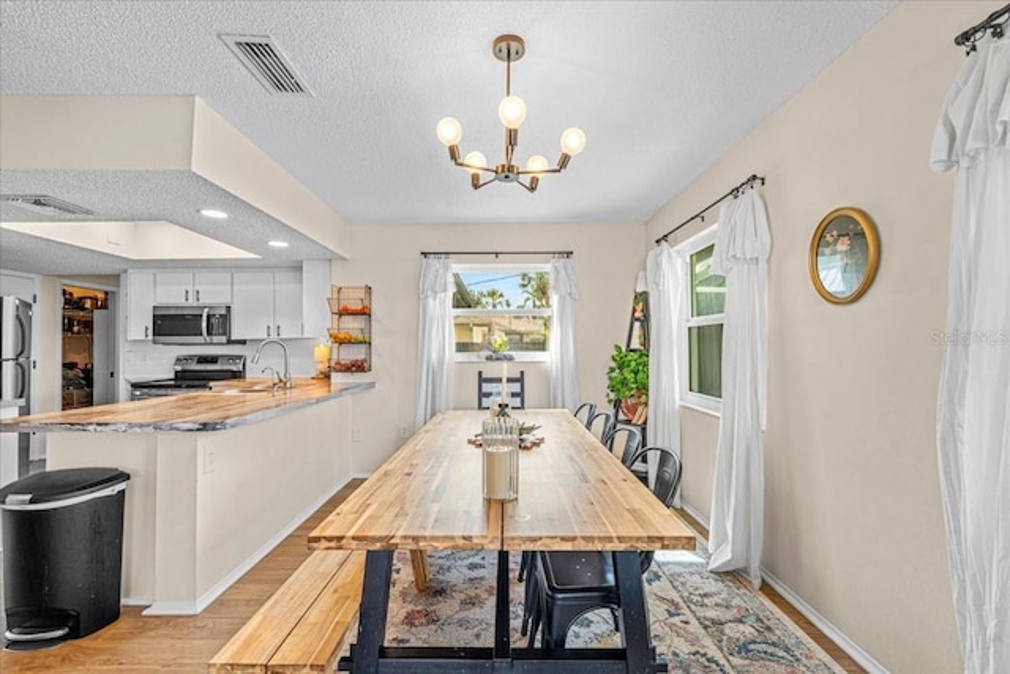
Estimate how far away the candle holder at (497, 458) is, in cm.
171.7
